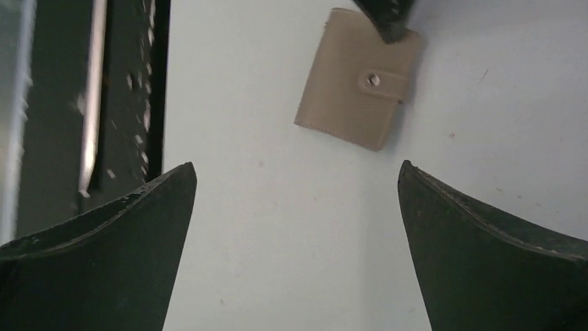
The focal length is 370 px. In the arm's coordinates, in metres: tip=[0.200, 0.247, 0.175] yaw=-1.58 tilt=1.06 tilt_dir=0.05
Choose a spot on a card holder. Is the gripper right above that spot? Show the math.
Card holder: at (359, 76)
Going straight down, the gripper lands at: (315, 182)
Offset right in the image ≈ 0.038 m
Offset up in the image ≈ 0.087 m
Image right, in the arm's axes = (cos(yaw), sin(yaw)) = (cos(-1.58), sin(-1.58)) = (-0.009, -1.000)
Image up, in the arm's axes = (-sin(yaw), cos(yaw)) = (1.000, -0.009)
Move = offset right * image right + offset up * image up = 0.038 * (-0.009, -1.000) + 0.087 * (1.000, -0.009) = (0.087, -0.039) m
Target = tip + move = (0.200, 0.247) + (0.087, -0.039) = (0.287, 0.208) m
Length of the move = sqrt(0.087^2 + (-0.039)^2) = 0.095 m
Lined up (within 0.02 m)? 0.095 >= 0.02, so no
